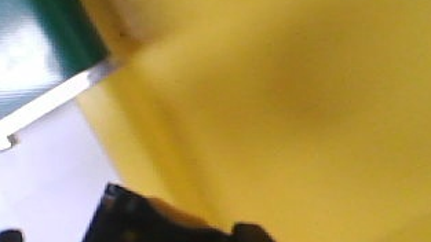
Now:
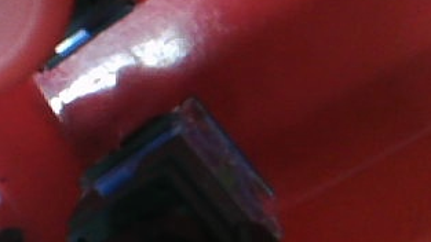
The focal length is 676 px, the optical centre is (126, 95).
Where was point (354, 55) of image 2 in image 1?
out of view
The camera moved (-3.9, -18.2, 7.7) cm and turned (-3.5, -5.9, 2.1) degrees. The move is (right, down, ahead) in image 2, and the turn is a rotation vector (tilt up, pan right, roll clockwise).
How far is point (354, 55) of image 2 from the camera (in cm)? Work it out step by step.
In image 1: out of view, so can't triangulate
Depth by eye ≈ 17.3 cm
